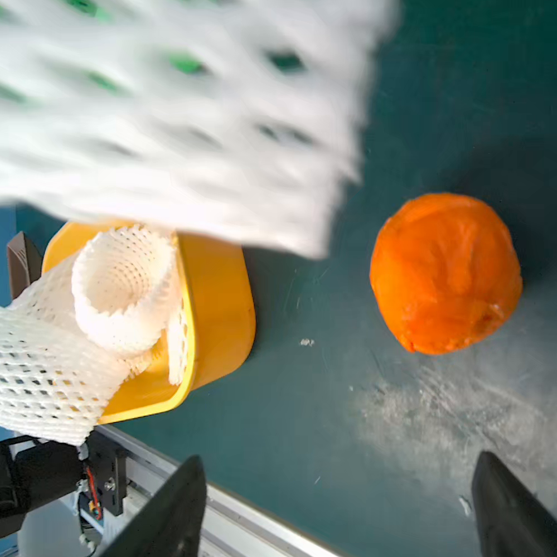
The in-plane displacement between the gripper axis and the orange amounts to 1.8 inches right and 0.7 inches up.
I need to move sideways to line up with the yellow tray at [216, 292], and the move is 3.1 inches left.
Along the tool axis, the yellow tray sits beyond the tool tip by 6.2 inches.
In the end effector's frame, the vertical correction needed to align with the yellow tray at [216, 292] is 1.6 inches down.
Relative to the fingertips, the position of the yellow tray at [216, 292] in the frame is higher.
